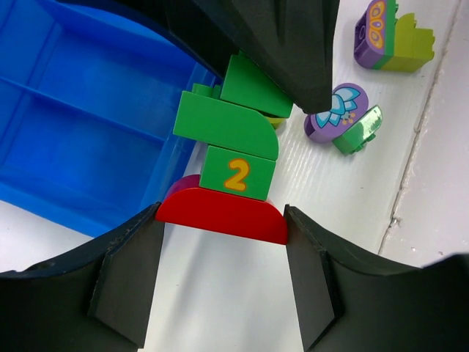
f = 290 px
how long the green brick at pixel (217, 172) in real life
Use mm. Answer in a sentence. The estimate for the length of the green brick at pixel (217, 172) is 31 mm.
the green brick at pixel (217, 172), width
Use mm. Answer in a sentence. To grasp the green brick at pixel (217, 172), the gripper must open about 18 mm.
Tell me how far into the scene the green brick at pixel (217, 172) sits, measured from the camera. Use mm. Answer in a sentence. The camera sees the green brick at pixel (217, 172) at a depth of 127 mm.
